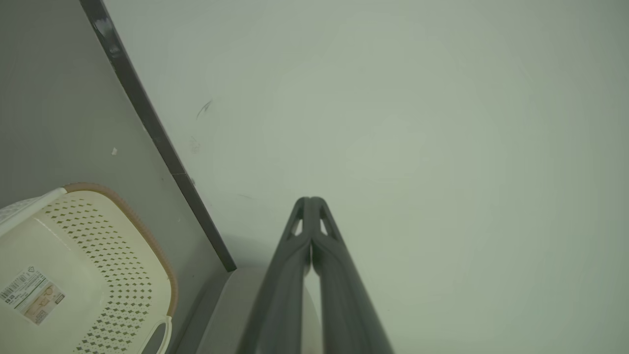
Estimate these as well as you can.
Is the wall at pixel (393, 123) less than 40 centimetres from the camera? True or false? false
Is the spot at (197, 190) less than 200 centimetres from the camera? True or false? true
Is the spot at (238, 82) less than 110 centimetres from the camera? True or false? true
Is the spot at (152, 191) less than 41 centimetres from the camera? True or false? false
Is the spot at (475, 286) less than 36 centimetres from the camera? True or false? false
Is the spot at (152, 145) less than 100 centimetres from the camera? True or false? true
